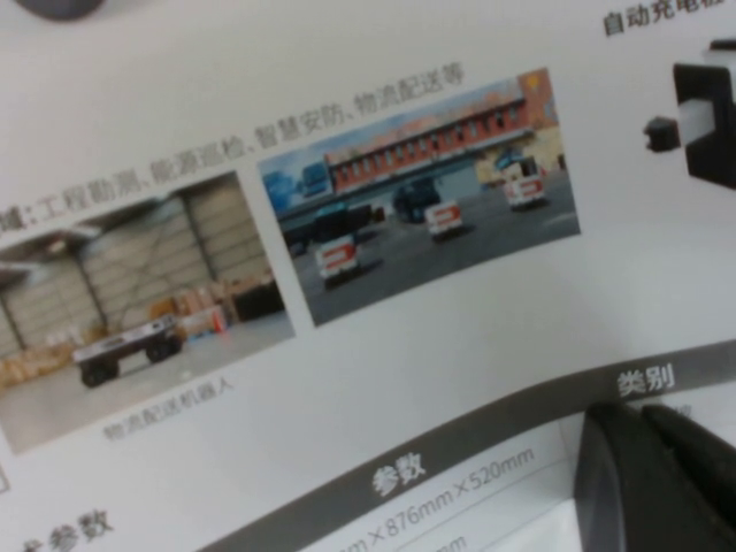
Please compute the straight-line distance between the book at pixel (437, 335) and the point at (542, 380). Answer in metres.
0.019 metres
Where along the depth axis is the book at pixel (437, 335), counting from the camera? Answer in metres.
0.099 metres
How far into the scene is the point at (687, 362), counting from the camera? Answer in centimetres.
11.0 centimetres
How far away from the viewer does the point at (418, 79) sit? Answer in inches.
3.6 inches
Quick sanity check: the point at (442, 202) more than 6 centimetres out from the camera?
yes
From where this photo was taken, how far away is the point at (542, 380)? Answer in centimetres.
10.6 centimetres
